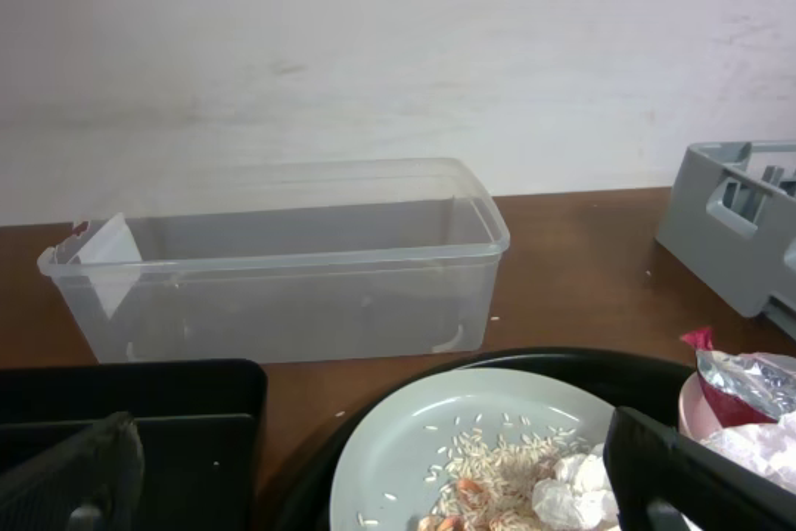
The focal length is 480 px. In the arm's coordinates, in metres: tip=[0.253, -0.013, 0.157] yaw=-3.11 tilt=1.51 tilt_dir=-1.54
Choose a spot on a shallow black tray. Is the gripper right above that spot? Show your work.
Shallow black tray: at (193, 400)
Going straight down, the gripper lands: below the image
Gap right in the image ≈ -0.124 m
Gap up in the image ≈ 0.161 m
Image right, in the arm's axes = (cos(yaw), sin(yaw)) = (cos(-3.11), sin(-3.11)) = (-1.000, -0.032)
Image up, in the arm's axes = (-sin(yaw), cos(yaw)) = (0.032, -1.000)
Move = gap right × image right + gap up × image up = -0.124 × (-1.000, -0.032) + 0.161 × (0.032, -1.000) = (0.129, -0.157) m
New position = tip + move = (0.253, -0.013) + (0.129, -0.157) = (0.382, -0.170) m
Length of the move = √(0.129² + (-0.157)²) = 0.203 m
Lined up (within 0.02 m)? 0.203 ≥ 0.02, so no
